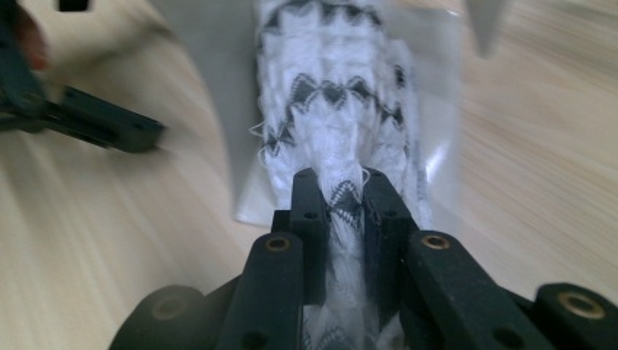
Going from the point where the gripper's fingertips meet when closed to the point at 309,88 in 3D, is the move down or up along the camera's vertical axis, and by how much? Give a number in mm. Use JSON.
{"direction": "up", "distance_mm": 34}

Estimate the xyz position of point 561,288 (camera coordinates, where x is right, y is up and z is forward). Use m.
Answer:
(0.045, -0.020, 0.056)

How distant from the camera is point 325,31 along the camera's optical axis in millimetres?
114

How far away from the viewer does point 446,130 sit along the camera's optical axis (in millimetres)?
138

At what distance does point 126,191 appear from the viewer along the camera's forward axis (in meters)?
0.147

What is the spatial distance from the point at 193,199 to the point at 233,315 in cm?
10.0

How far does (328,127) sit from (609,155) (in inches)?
4.49

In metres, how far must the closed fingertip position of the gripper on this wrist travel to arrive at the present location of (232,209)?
0.048

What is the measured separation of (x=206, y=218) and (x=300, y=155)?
0.194 ft

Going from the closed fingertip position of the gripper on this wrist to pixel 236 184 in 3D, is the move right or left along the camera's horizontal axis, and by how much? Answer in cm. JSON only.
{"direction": "left", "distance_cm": 3.9}

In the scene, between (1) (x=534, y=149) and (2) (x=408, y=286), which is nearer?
(2) (x=408, y=286)

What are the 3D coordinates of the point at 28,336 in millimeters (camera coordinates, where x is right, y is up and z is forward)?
(-106, -61, 120)

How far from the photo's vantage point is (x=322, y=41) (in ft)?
0.366

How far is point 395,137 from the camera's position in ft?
0.381

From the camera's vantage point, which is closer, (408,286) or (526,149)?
(408,286)

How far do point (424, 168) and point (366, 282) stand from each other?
0.060 meters

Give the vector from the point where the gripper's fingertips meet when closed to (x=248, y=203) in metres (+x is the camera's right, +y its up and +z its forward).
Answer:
(-0.034, -0.006, 0.022)

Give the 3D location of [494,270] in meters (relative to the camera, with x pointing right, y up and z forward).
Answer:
(0.064, -0.033, 0.108)

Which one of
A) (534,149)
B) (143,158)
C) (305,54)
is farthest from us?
(143,158)

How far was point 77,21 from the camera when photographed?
0.746 feet

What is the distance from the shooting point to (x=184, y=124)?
16.3 cm

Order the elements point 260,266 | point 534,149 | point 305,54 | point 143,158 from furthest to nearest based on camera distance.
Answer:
point 143,158 → point 534,149 → point 305,54 → point 260,266

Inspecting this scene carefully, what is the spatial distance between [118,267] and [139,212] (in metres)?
0.024

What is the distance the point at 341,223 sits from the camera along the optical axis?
8.6 centimetres

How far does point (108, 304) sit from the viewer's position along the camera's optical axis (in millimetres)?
122

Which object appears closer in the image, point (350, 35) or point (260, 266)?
point (260, 266)

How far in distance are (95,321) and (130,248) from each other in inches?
1.13
